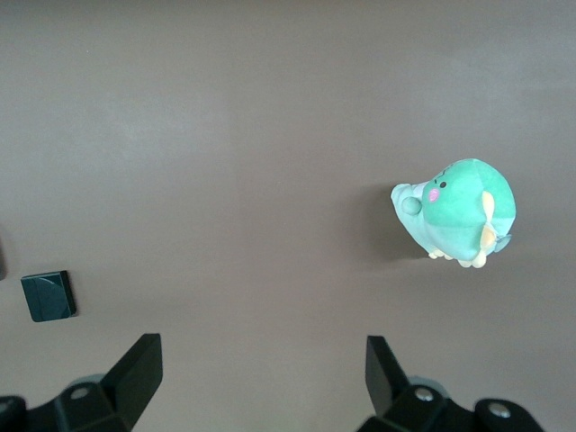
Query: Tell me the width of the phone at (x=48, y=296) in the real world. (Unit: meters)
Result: It's about 0.079 m across.
